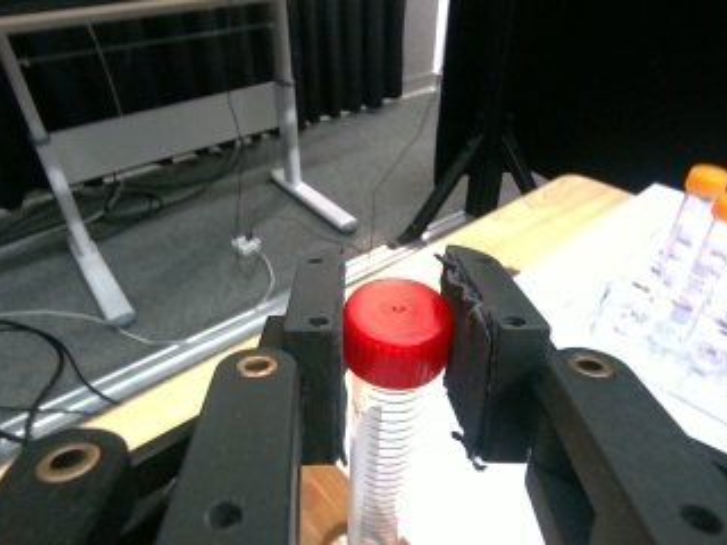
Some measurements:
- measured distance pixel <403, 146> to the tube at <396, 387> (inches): 87
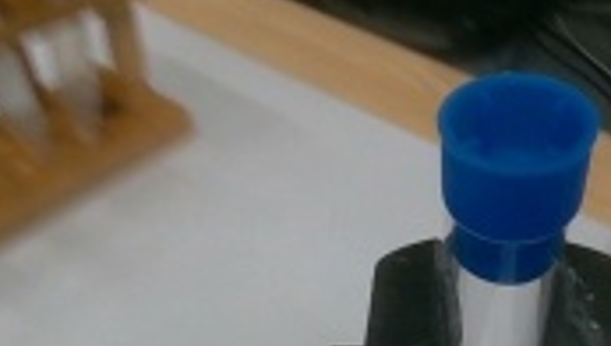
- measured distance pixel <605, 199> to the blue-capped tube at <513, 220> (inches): 13
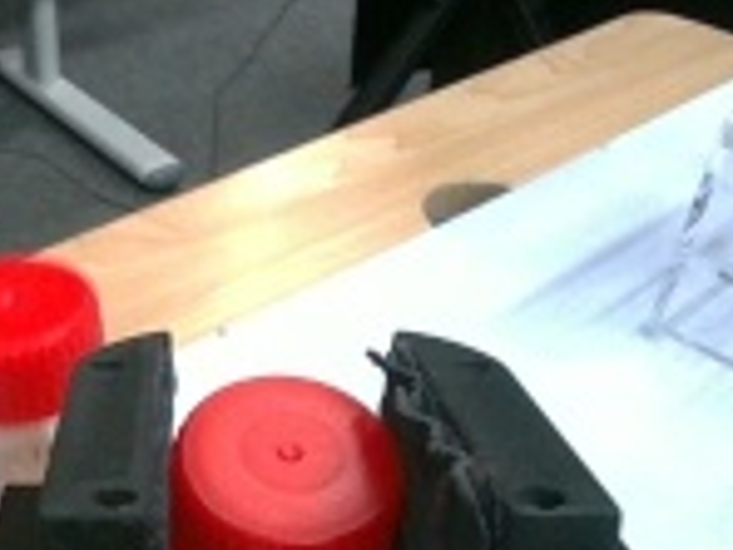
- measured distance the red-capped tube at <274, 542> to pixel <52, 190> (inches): 62
